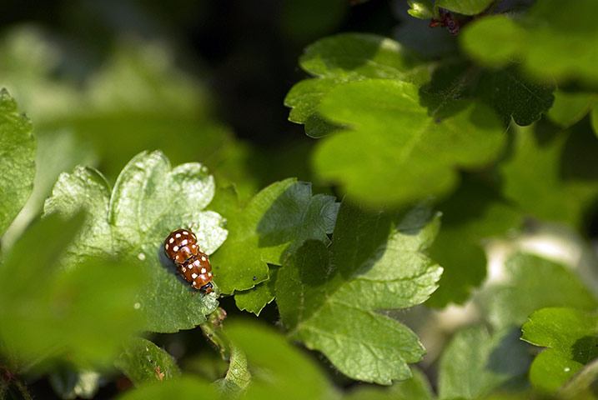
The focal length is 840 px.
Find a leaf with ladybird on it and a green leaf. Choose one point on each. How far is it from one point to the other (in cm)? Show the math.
Leaf with ladybird on it: at (146, 228), depth: about 10.0 cm
Green leaf: at (401, 142), depth: about 8.9 cm
Gap across the image: about 3.0 cm
Depth gap = 10.0 - 8.9 = 1.1 cm
Straight-line distance = sqrt(gap across the image^2 + depth gap^2) = sqrt(3.0^2 + 1.1^2) = 3.2 cm
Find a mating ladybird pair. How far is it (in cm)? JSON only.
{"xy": [189, 259], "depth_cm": 9.6}
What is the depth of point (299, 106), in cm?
10.4
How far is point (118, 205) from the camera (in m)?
0.100
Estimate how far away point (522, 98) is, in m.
0.102
